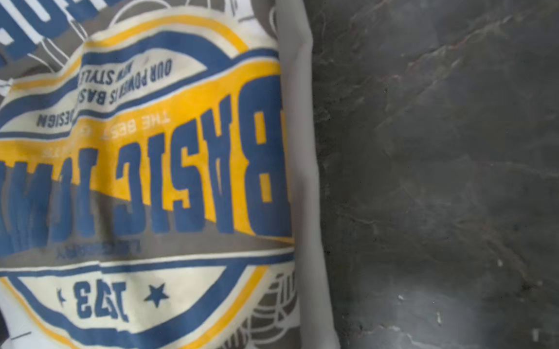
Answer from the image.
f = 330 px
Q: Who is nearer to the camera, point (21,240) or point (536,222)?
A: point (536,222)
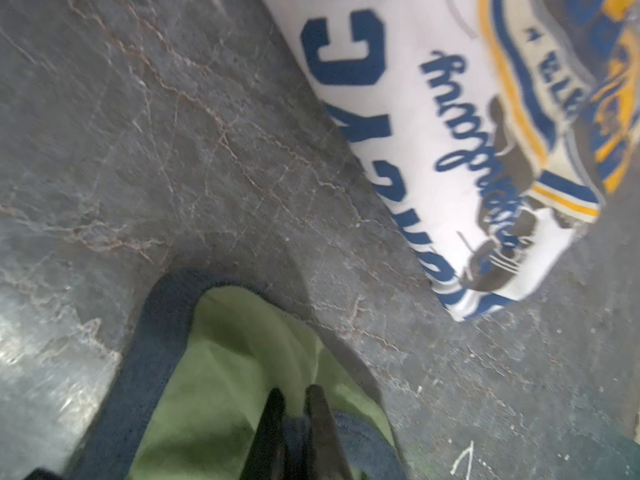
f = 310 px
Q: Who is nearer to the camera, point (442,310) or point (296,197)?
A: point (296,197)
